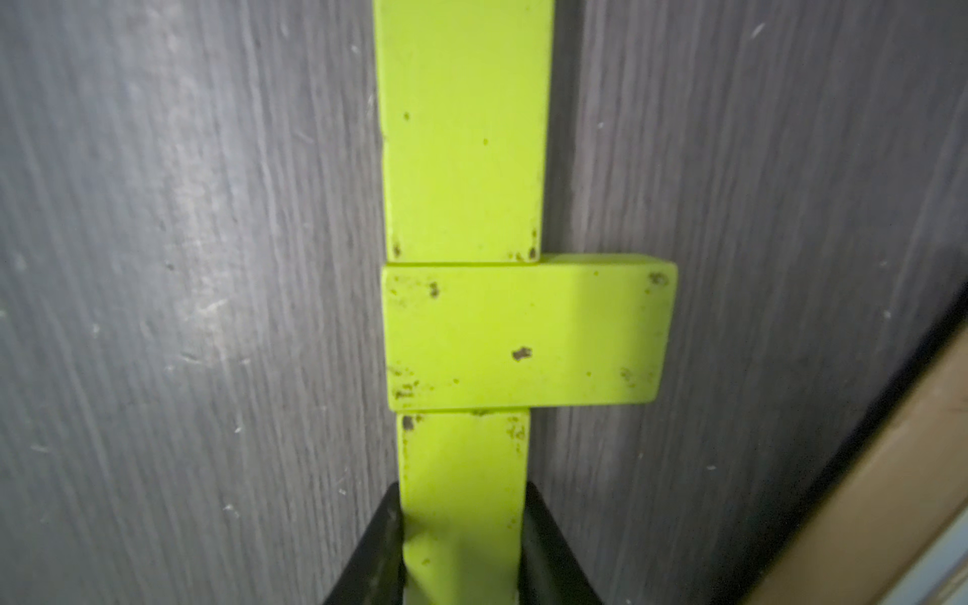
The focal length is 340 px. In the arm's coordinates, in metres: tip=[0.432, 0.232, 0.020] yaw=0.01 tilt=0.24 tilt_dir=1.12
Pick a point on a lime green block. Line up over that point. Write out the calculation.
Lime green block: pixel (462, 55)
Where the gripper would land: (470, 498)
Offset right in the picture: about -0.004 m
Offset up in the picture: about 0.096 m
Picture right, in the arm's axes = (cos(yaw), sin(yaw)) = (cos(0.01), sin(0.01)) = (1.000, 0.010)
Picture up, in the arm's axes = (-sin(yaw), cos(yaw)) = (-0.010, 1.000)
Move = offset right * picture right + offset up * picture up = -0.004 * (1.000, 0.010) + 0.096 * (-0.010, 1.000) = (-0.005, 0.096) m
Goal = tip + move = (0.432, 0.232) + (-0.005, 0.096) = (0.427, 0.328) m
Length of the move = sqrt((-0.005)^2 + 0.096^2) = 0.096 m
Lined up before moving (within 0.02 m)? 0.096 >= 0.02, so no
